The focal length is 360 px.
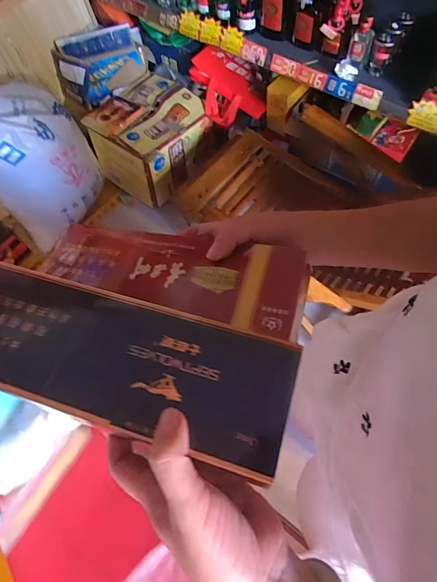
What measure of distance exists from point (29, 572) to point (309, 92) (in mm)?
1467

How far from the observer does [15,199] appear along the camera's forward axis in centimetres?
149.8

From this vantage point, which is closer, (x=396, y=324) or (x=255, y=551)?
(x=255, y=551)

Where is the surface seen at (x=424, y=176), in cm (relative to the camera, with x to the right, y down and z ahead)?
(76.9, -43.3, 123.4)

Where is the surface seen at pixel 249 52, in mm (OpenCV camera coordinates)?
(113, -861, 1178)

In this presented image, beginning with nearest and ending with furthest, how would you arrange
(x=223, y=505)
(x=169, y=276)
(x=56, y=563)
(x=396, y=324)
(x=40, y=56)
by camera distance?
1. (x=223, y=505)
2. (x=396, y=324)
3. (x=169, y=276)
4. (x=56, y=563)
5. (x=40, y=56)

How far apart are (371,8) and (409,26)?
162mm

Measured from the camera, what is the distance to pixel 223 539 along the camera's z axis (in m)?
0.225

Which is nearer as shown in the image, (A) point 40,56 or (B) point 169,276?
(B) point 169,276

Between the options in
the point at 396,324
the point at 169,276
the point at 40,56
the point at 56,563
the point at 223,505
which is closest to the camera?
the point at 223,505

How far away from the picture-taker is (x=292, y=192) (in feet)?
4.459

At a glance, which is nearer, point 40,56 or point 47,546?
point 47,546

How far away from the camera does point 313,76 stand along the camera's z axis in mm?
1088

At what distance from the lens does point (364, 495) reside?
34.2 cm

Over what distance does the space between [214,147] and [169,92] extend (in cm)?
30.0

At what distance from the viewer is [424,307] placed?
10.54 inches

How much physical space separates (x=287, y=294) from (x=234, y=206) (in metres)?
1.109

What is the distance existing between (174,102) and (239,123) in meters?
0.292

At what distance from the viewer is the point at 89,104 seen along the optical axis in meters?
1.515

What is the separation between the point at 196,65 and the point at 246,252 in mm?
1441

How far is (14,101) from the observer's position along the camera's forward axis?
125.8 centimetres

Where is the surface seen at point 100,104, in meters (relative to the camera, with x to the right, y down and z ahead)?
(-0.508, -0.831, 1.533)

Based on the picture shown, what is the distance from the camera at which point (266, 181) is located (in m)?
1.364
